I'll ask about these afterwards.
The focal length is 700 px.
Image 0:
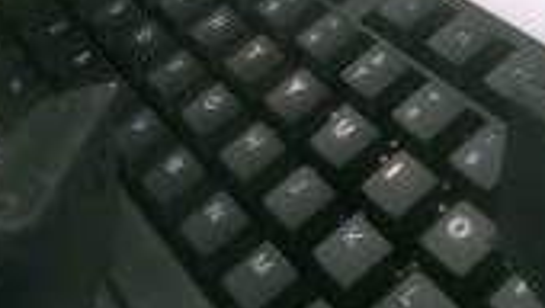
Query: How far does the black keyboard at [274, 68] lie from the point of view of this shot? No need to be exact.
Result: 8in.
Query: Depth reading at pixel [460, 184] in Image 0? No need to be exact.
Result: 6in.
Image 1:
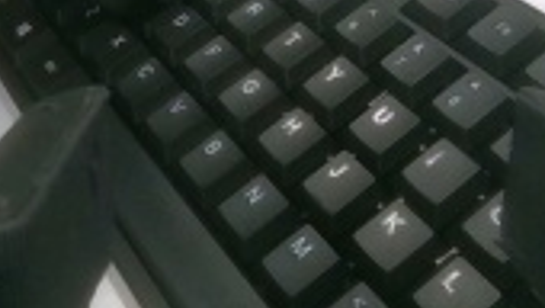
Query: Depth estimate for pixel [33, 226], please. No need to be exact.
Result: 3in.
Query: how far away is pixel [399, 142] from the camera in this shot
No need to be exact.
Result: 7in.
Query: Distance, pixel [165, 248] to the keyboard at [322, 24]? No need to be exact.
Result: 3in.
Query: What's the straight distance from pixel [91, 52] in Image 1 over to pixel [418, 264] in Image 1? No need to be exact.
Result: 5in.
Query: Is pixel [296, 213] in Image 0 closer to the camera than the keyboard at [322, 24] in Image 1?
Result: Yes.
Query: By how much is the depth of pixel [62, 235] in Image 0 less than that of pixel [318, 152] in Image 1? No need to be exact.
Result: 4in.
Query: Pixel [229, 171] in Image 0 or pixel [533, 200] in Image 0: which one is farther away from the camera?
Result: Pixel [229, 171] in Image 0.
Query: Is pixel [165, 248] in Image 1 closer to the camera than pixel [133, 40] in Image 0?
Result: Yes.
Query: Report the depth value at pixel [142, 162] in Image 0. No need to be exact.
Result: 7in.
